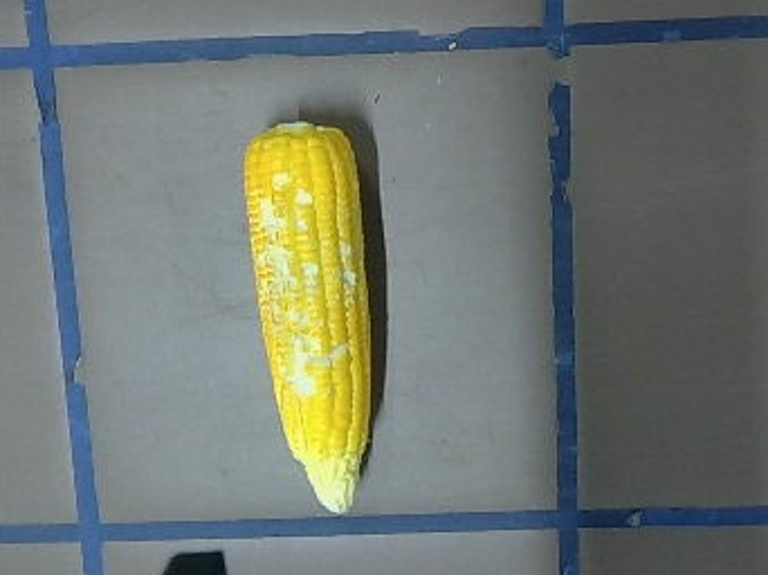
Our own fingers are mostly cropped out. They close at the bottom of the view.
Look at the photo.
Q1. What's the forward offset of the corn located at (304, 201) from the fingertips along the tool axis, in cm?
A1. ~28.8 cm.

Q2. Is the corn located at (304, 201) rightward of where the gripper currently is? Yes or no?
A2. No.

